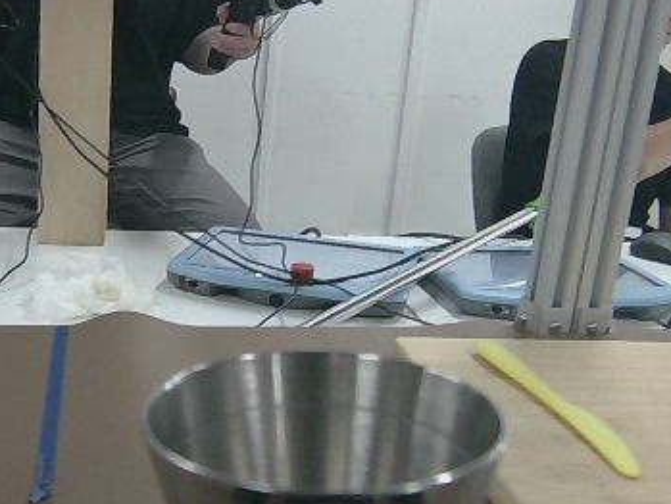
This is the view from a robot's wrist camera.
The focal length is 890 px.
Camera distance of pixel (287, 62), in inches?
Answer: 100.4 inches
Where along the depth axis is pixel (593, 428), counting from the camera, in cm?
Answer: 53.0 centimetres
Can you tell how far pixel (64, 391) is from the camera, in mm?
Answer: 548 millimetres
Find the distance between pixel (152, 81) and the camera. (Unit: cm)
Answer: 160.7 centimetres
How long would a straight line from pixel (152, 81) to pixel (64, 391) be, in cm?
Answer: 114.3 centimetres
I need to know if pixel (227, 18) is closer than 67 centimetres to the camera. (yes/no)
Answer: No
